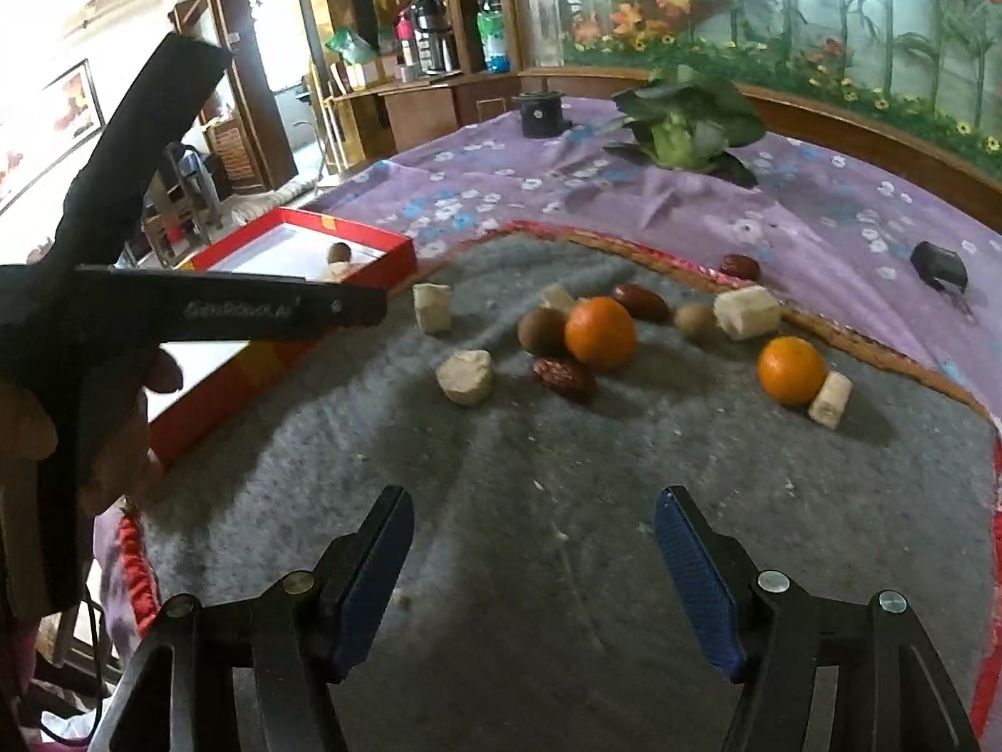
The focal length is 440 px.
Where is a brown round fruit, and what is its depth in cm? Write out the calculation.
Position in the image: (541, 327)
Endpoints: (517, 332), (564, 332)
Apparent size = 564 − 517 = 47 px
True size ≈ 2.3 cm
Depth = focal length × true size ÷ apparent size = 440 × 2.3 ÷ 47 = 21.5 cm
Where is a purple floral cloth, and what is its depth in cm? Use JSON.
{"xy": [830, 227], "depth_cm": 31.1}
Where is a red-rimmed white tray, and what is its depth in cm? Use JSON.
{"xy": [288, 243], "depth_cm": 38.3}
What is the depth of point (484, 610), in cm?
14.1
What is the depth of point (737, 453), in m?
0.17
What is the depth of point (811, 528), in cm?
14.6
